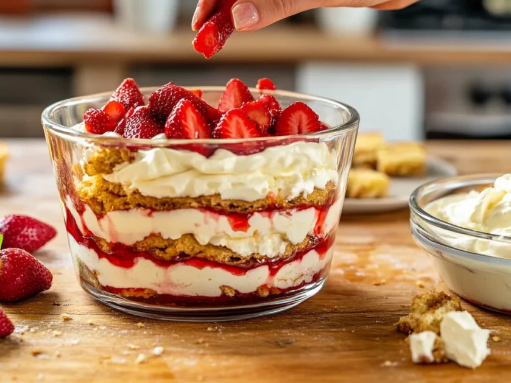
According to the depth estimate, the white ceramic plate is 108.1 cm from the camera.
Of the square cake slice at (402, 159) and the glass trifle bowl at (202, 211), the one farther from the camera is the square cake slice.
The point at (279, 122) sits 84.8 cm from the camera.
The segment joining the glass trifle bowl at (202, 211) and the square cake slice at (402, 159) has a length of 36.1 cm.
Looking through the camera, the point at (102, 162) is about 80.7 cm away.
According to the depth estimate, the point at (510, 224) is 84.6 cm from the camera.
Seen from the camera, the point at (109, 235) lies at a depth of 82.0 cm.
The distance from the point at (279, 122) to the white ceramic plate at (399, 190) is 26.4 cm.
